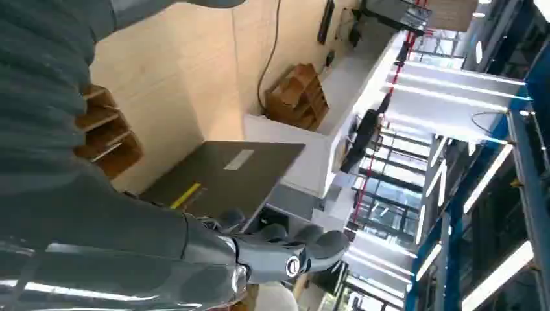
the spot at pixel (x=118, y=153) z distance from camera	32 centimeters
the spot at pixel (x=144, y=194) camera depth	50 centimeters
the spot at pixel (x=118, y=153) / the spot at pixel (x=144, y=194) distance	21 centimeters
